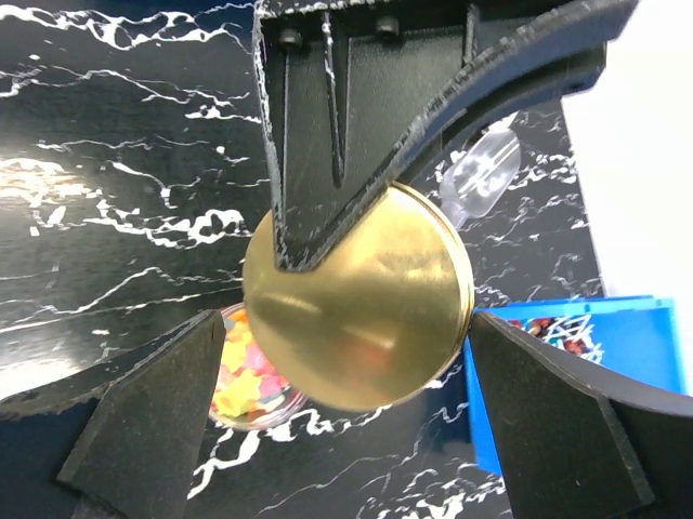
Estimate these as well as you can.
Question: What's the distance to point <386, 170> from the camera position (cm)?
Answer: 12.1

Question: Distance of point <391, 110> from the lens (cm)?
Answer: 12.2

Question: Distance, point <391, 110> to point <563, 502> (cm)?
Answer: 10.4

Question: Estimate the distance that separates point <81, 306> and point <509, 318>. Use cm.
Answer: 34.2

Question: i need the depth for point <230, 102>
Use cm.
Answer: 35.3

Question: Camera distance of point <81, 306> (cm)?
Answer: 28.1

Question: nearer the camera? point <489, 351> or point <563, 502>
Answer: point <563, 502>

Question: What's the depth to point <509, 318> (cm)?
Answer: 38.6

